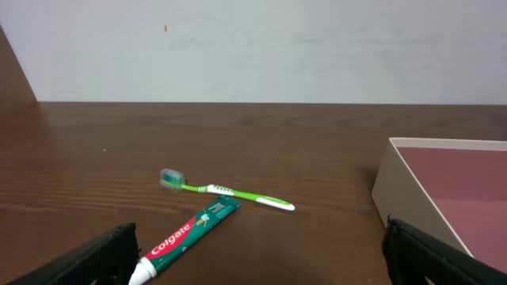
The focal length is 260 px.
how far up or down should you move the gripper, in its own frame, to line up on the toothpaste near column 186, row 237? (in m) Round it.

0.14 m down

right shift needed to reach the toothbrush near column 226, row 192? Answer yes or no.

no

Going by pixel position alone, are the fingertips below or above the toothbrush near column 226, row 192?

below

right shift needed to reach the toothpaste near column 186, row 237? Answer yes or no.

no

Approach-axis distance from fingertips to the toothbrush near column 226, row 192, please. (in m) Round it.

roughly 0.21 m

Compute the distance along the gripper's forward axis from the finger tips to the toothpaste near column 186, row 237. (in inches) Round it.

roughly 5 in

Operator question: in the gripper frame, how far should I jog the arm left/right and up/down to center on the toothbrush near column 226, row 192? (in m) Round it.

0.04 m left; 0.14 m down

